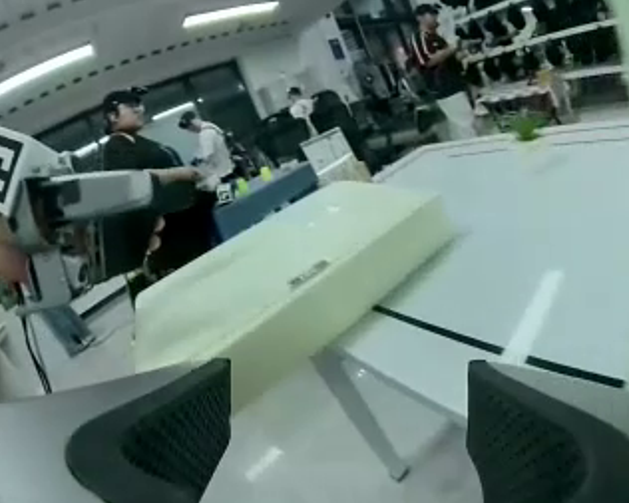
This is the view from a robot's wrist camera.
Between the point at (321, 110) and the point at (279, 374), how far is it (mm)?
2371 mm

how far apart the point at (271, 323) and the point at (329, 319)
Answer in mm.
51 mm

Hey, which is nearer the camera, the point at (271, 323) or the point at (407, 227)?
the point at (271, 323)

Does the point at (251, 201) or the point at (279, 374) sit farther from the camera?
the point at (251, 201)

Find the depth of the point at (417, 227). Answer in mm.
285 mm

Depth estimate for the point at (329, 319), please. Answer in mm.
258 mm

